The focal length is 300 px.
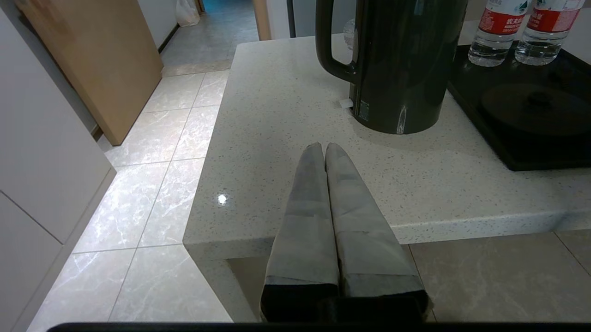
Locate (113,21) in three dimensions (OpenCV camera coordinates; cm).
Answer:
(-125.0, -103.0, 206.7)

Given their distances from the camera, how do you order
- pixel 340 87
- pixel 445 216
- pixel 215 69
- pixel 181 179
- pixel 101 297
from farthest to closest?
pixel 215 69
pixel 181 179
pixel 101 297
pixel 340 87
pixel 445 216

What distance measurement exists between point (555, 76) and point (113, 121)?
2.127 metres

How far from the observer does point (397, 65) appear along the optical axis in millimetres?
381

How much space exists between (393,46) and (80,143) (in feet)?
5.309

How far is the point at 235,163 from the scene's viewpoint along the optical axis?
1.373 ft

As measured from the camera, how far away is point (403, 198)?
0.356 metres

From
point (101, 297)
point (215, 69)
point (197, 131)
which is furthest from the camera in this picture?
point (215, 69)

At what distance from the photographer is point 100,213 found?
4.951 ft

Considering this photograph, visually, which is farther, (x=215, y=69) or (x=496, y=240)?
(x=215, y=69)

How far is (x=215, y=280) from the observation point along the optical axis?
39.2 centimetres

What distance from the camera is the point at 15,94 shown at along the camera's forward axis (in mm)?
1178

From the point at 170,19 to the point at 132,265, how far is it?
10.627ft

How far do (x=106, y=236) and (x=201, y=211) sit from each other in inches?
51.94

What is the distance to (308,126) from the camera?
474 mm

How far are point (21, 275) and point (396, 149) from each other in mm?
1429

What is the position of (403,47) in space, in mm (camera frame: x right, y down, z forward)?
(130, -150, 365)

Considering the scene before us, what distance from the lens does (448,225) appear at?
0.334 m

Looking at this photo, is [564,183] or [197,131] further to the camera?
[197,131]

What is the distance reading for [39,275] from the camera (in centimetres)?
120.1

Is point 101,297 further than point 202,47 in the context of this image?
No

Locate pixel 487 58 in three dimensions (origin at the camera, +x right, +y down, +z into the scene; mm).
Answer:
(358, -211, 564)

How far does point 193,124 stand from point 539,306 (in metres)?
2.042
